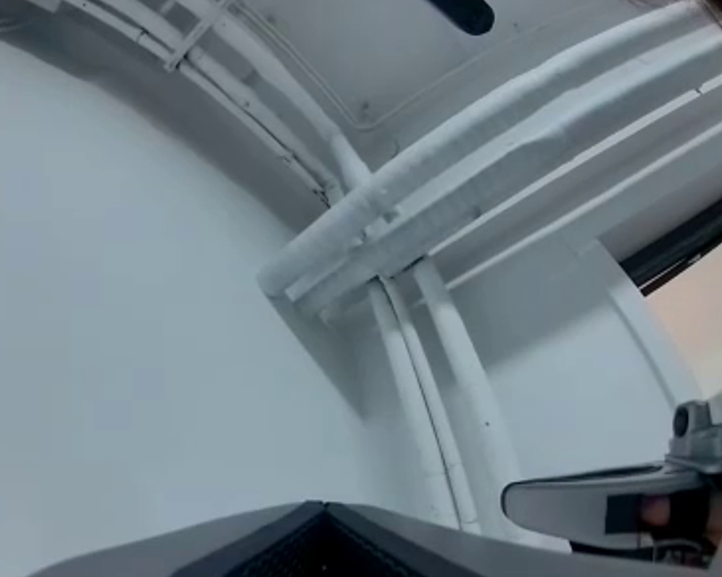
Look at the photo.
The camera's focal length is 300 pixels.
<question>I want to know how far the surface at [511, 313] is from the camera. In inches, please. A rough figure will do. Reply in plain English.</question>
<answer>43 inches from the camera.</answer>
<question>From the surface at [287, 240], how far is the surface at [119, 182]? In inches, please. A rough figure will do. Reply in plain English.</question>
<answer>Just about 34 inches.</answer>
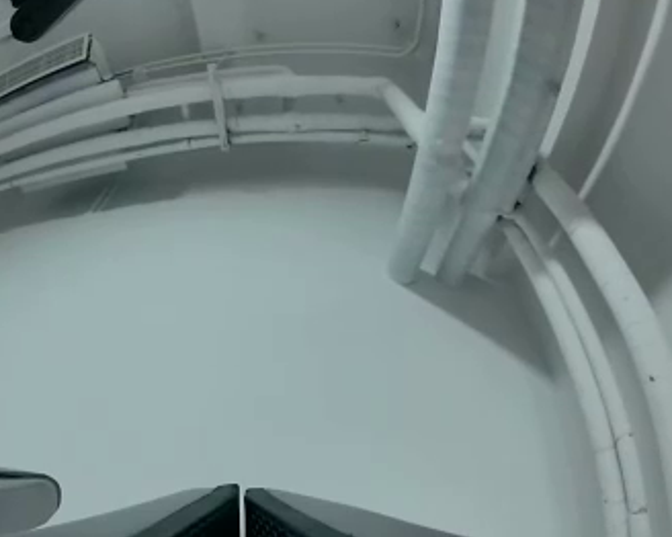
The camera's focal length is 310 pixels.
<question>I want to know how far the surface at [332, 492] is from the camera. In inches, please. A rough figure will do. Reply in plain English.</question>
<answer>27 inches from the camera.</answer>
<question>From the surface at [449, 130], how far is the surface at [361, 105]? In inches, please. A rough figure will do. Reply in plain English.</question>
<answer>Just about 35 inches.</answer>
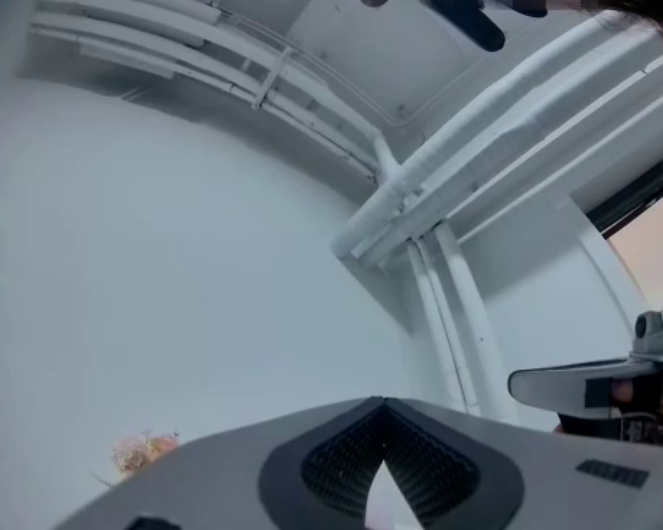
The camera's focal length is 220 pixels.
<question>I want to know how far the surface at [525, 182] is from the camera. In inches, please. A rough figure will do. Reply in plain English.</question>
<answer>34 inches from the camera.</answer>
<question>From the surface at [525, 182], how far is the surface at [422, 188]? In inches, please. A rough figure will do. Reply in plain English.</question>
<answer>Just about 23 inches.</answer>
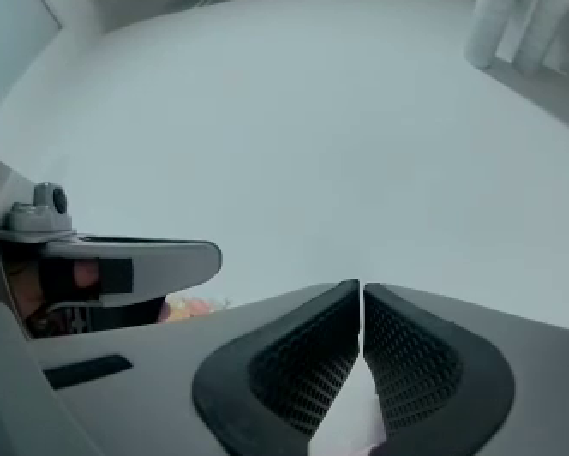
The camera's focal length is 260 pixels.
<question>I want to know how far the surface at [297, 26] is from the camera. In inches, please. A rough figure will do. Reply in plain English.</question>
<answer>37 inches from the camera.</answer>
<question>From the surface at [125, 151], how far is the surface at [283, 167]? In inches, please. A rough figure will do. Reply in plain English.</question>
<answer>Just about 26 inches.</answer>
